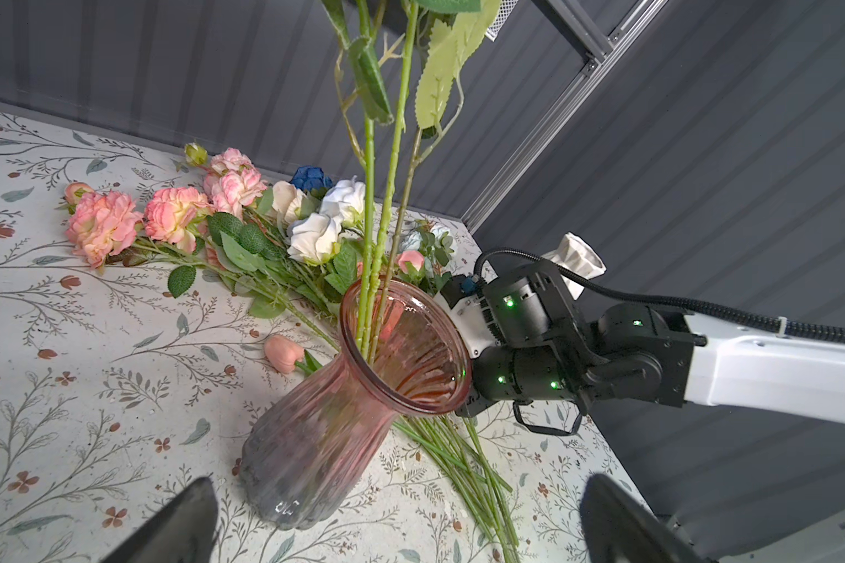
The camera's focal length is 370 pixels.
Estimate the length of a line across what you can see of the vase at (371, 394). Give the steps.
Physical size ~ 21.4 cm
Edge pixels: (279, 526), (435, 303)
Size in the image = sqrt((435 - 279)**2 + (526 - 303)**2) = 272 px
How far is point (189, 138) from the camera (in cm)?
58.3
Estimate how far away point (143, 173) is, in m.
0.486
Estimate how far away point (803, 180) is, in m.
0.567
